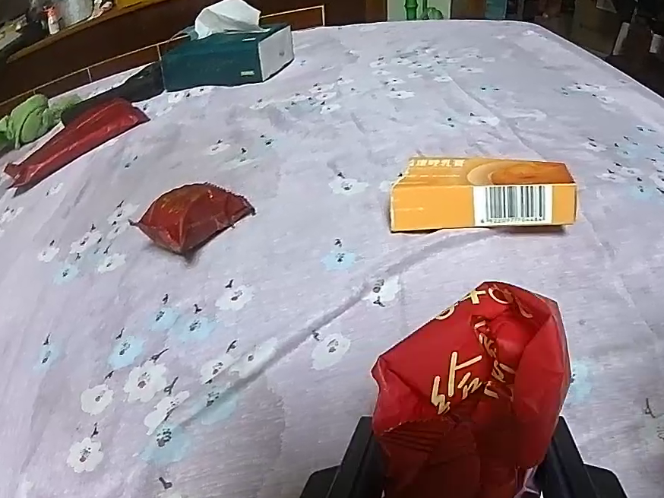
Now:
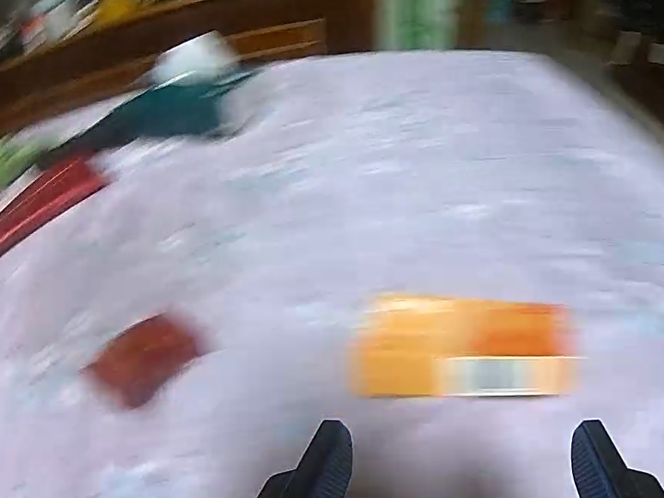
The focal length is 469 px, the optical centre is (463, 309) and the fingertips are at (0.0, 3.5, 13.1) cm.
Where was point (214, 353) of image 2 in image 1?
[254, 215]
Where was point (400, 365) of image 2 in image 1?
[424, 201]
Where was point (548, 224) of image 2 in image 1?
[555, 130]
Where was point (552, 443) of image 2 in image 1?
[568, 265]
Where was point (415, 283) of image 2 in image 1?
[436, 155]
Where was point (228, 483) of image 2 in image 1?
[267, 305]
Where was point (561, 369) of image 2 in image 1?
[574, 197]
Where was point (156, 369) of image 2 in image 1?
[199, 226]
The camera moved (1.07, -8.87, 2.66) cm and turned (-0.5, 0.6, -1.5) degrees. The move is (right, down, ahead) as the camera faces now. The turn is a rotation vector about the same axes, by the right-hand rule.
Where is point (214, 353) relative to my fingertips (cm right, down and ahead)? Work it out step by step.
Same point in image 1: (254, 215)
Lens distortion: too large to triangulate
Depth ≈ 23.8 cm
Right of the camera ≈ -14.1 cm
Down from the camera ≈ 2.5 cm
Offset = (right, down, depth) − fingertips = (-14.1, 2.5, 23.8) − (0.0, 3.5, 13.1) = (-14.1, -1.0, 10.7) cm
Between the fingers? no
